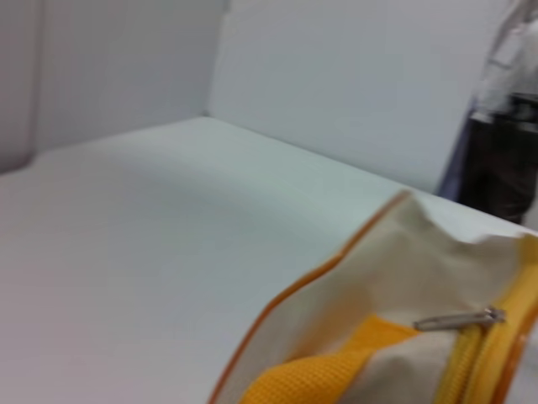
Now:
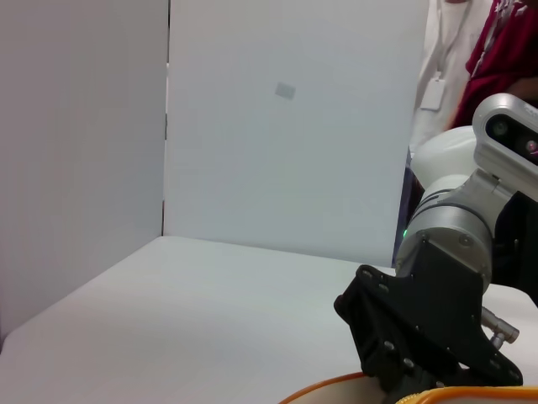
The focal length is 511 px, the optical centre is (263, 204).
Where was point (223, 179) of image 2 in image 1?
[280, 70]
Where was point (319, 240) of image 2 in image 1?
[365, 153]
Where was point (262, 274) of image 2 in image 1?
[299, 170]
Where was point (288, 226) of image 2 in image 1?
[336, 133]
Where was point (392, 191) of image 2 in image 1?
[456, 116]
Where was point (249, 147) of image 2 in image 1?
[314, 39]
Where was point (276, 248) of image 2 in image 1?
[318, 153]
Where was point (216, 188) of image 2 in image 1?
[271, 77]
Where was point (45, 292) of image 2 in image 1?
[83, 125]
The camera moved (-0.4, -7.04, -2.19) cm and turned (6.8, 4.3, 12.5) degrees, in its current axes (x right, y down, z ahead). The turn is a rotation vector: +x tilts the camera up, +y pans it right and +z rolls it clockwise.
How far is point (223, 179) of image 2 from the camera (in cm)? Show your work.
In image 1: (280, 70)
Lens distortion: small
Corrected for the turn = (280, 70) rotated by (-6.8, -4.3, -12.5) degrees = (220, 136)
Parallax in y = 136 - 179 = -43 px
Pixels from centre = 136 - 204 = -68 px
Depth = (focal length × move down - pixels from centre × move ahead) / parallax = (511 × (-7.04) - (-68) × (-2.19)) / (-43) = (-3597.44 - 148.92) / (-43) = -3746.36 / (-43) = 87.1 cm
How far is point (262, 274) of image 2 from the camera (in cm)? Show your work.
In image 1: (299, 170)
Lens distortion: small
Corrected for the turn = (299, 170) rotated by (-6.8, -4.3, -12.5) degrees = (259, 227)
Parallax in y = 227 - 274 = -47 px
Pixels from centre = 227 - 204 = 23 px
Depth = (focal length × move down - pixels from centre × move ahead) / parallax = (511 × (-7.04) - 23 × (-2.19)) / (-47) = (-3597.44 - (-50.37)) / (-47) = -3547.07 / (-47) = 75.5 cm
